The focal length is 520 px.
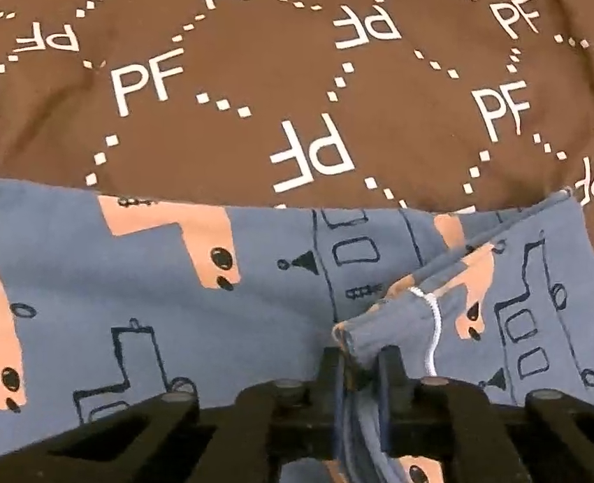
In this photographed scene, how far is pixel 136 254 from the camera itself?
6.89 inches

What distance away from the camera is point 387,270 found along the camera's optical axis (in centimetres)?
19.3

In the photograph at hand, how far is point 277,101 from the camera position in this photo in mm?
203

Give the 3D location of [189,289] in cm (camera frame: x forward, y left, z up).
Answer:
(17.7, 3.8, -1.6)

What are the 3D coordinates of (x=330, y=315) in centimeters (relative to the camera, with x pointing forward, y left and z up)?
(18.5, -1.2, -2.7)

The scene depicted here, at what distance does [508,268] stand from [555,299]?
2.5 centimetres

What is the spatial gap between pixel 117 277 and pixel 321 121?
9.9 cm

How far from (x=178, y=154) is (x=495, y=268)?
0.130 meters

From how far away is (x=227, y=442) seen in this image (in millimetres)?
81

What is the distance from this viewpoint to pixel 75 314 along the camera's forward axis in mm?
169

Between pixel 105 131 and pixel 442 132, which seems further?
pixel 442 132

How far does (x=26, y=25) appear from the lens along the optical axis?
212 millimetres

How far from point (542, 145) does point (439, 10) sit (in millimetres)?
89

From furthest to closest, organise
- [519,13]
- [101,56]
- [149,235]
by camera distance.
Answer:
1. [519,13]
2. [101,56]
3. [149,235]

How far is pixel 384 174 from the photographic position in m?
0.206

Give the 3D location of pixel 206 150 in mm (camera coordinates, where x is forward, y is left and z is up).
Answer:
(193, 35, 34)

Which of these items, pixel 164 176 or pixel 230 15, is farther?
pixel 230 15

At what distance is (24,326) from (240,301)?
7.9cm

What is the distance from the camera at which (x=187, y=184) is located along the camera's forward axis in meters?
0.189

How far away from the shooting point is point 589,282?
196 millimetres

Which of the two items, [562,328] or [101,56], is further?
[101,56]

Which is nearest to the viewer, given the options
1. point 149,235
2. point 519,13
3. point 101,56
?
point 149,235

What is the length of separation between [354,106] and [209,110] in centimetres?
6.0
